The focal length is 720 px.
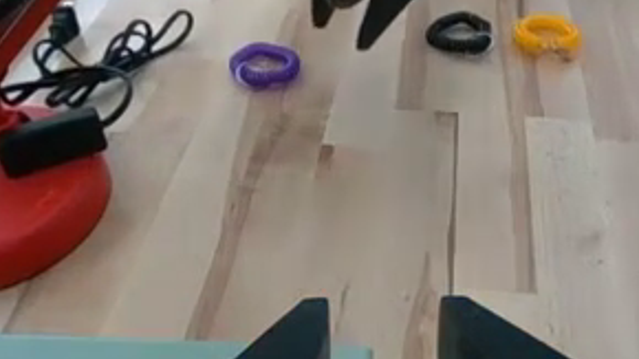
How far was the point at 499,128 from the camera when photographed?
0.474 meters

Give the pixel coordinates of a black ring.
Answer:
(459, 34)

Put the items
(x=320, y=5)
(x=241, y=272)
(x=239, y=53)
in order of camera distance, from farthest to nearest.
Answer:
1. (x=239, y=53)
2. (x=320, y=5)
3. (x=241, y=272)

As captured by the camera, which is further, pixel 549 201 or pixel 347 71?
pixel 347 71

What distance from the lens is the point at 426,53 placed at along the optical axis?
1.793 ft

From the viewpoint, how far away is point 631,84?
50.5 cm

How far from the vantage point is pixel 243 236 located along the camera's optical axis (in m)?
0.409

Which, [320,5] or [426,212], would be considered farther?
[320,5]

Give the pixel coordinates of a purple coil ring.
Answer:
(265, 67)

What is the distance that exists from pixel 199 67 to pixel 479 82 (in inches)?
8.24

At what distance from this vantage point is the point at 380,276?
0.382 m

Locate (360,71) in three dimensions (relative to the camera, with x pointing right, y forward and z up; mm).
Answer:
(30, 532, 80)

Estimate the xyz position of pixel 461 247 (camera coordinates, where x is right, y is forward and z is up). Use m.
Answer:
(0.079, 0.394, -0.038)

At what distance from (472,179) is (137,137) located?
0.223m

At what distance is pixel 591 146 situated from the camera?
0.456 m

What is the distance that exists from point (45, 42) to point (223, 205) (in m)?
0.240

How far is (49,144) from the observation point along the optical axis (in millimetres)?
414

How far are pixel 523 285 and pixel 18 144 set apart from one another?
0.291 metres

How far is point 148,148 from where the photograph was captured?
474mm

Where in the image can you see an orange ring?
(547, 36)
